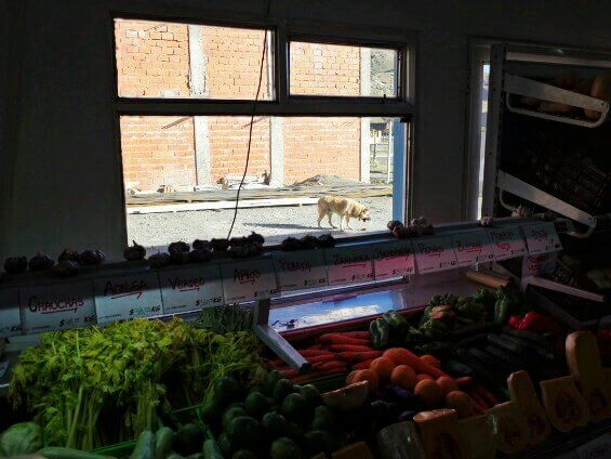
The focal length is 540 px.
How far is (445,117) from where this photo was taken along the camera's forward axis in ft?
12.2

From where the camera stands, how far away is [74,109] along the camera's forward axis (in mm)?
2757

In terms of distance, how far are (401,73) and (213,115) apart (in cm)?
136

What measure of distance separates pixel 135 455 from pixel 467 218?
3.00 metres

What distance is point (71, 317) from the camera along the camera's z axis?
1.75m

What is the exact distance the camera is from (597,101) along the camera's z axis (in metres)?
2.74

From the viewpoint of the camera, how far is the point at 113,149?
2864 millimetres

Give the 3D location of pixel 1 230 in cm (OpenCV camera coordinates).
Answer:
(-148, 0, 268)

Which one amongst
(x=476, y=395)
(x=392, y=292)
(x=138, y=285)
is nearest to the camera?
(x=138, y=285)

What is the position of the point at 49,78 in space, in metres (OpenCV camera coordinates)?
(-1.25, -0.74, 2.69)

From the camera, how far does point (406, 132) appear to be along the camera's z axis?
3.72 meters

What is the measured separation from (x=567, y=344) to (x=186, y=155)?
7.37 ft

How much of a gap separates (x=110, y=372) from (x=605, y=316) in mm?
2779

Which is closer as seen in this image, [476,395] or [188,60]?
[476,395]

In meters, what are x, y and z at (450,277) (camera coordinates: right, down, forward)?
(1.09, 0.36, 4.05)

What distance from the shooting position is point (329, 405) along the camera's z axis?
189cm

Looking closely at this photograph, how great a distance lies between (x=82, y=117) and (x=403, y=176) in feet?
6.89

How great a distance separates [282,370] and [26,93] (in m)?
1.80

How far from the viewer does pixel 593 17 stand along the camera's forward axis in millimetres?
4279

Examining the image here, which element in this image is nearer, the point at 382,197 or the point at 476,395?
the point at 476,395

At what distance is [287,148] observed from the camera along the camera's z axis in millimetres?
3477

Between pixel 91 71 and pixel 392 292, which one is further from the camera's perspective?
pixel 392 292

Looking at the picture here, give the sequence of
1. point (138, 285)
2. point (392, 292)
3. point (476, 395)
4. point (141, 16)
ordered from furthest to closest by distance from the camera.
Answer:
1. point (392, 292)
2. point (141, 16)
3. point (476, 395)
4. point (138, 285)
